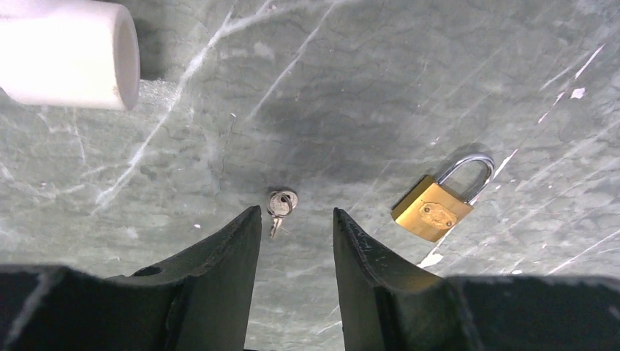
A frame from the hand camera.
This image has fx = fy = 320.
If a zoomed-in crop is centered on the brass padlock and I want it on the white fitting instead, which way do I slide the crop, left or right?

left

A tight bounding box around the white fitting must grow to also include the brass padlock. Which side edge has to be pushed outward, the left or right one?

right

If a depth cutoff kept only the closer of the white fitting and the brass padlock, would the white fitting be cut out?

no

